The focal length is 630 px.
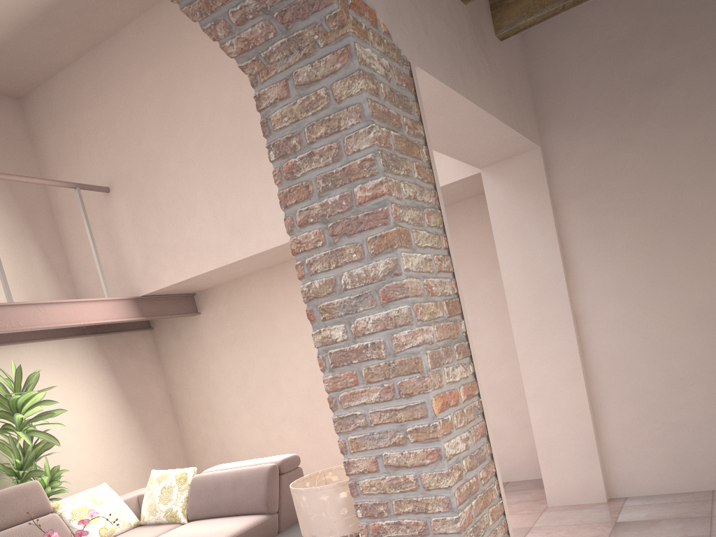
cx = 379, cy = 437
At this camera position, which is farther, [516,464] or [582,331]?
[516,464]

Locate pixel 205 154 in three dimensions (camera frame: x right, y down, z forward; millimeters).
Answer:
(-1375, -2248, 5023)

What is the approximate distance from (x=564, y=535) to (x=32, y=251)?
522cm

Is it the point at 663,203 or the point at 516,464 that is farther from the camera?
the point at 516,464

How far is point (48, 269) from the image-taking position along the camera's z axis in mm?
5865

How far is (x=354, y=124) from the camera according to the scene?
76.4 inches

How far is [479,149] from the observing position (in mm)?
3530

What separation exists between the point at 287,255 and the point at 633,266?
286 centimetres

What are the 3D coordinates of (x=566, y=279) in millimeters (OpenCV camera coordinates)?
(1153, -980, 3917)

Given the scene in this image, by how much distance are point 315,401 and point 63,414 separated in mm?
2256

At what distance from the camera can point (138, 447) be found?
635 centimetres

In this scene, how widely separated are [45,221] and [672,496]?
229 inches

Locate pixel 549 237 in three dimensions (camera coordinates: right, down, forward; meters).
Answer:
(1.04, -1.23, 3.89)

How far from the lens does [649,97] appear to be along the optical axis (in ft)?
11.6

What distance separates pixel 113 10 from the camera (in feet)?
15.9

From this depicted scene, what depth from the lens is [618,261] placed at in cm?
381

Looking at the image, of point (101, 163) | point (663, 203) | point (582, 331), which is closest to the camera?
point (663, 203)

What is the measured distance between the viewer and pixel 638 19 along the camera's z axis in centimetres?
348

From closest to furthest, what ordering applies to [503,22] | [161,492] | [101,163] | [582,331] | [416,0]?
1. [416,0]
2. [503,22]
3. [582,331]
4. [161,492]
5. [101,163]

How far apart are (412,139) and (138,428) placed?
16.4 feet

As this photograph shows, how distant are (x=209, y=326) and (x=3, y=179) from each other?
6.83 ft

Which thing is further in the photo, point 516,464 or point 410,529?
point 516,464

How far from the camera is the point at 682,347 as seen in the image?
12.3ft
